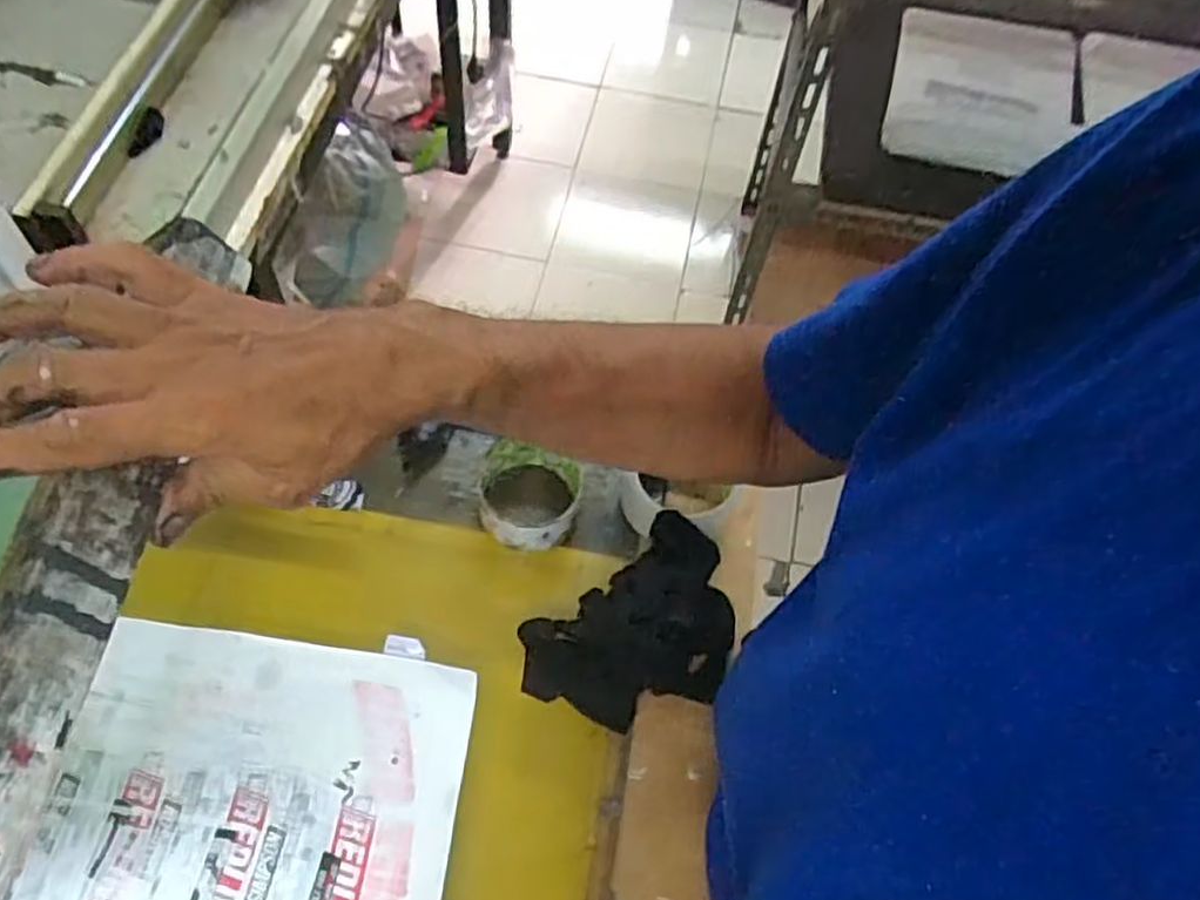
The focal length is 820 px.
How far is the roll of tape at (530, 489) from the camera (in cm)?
64.8
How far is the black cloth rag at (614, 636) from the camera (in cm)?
59.2
